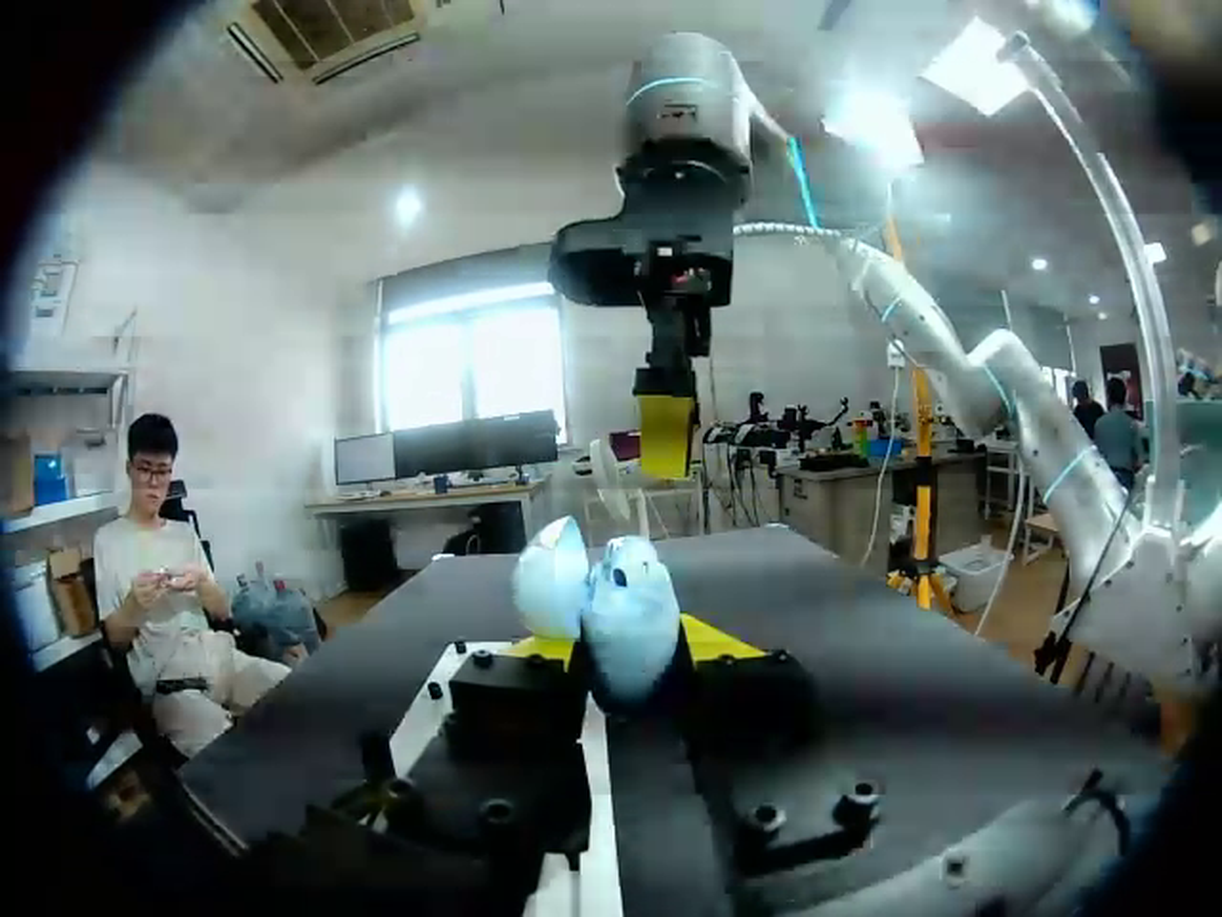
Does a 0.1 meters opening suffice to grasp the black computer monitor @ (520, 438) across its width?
No.
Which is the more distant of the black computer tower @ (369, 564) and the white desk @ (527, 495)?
The black computer tower.
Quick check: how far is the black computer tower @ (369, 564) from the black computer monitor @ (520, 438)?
Approximately 1.495 meters.
